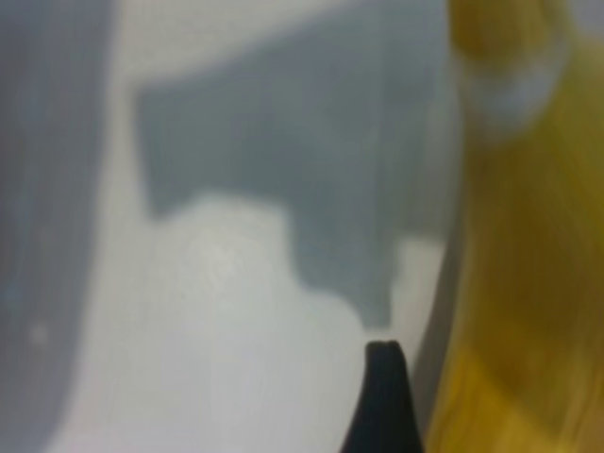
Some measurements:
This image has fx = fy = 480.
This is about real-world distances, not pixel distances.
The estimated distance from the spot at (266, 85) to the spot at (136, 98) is 3.9 centimeters.
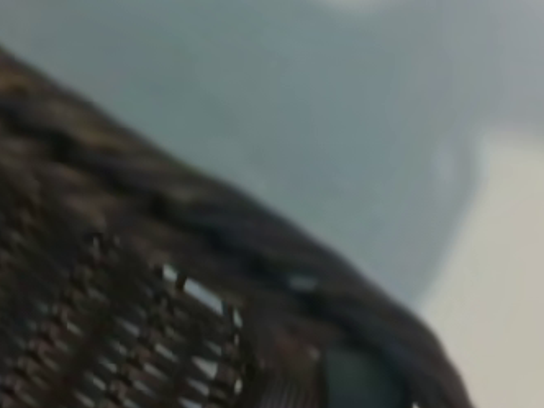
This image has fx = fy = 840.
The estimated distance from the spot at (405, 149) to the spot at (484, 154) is 3.0 centimeters.
